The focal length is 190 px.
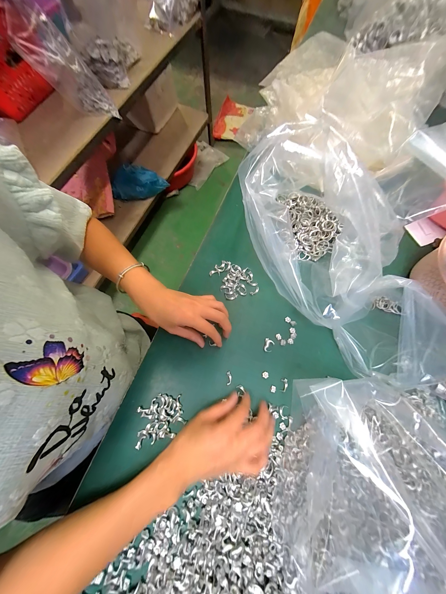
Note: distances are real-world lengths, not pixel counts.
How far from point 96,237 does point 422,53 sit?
2.406ft

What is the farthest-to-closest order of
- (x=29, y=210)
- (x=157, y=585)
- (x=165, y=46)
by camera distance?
(x=165, y=46) > (x=157, y=585) > (x=29, y=210)

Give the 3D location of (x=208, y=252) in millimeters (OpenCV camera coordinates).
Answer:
(-28, -85, 360)

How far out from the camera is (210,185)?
4.129ft

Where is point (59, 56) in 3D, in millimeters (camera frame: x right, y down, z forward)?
(-463, -681, 533)

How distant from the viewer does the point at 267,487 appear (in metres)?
0.250

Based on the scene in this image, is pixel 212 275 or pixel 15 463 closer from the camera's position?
pixel 15 463

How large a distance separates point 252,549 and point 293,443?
12.9cm

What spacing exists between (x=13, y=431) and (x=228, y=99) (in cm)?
211.7

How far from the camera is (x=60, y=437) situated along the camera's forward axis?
182 mm

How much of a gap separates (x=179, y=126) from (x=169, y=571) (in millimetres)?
1683

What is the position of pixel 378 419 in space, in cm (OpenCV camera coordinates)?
(20.0, 15.9, 24.3)

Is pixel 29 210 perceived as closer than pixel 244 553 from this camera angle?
Yes

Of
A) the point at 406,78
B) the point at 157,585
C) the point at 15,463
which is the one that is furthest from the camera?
the point at 406,78

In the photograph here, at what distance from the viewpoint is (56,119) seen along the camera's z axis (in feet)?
1.997

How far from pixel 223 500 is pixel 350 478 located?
0.553 feet

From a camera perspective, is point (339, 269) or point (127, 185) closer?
point (339, 269)

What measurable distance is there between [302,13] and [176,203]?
3.171 ft

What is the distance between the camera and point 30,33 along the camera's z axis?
0.497 metres

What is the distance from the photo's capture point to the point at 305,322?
1.060 ft

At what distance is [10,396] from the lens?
5.52 inches

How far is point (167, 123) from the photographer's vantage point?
46.68 inches

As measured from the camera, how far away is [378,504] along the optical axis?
23.1 centimetres
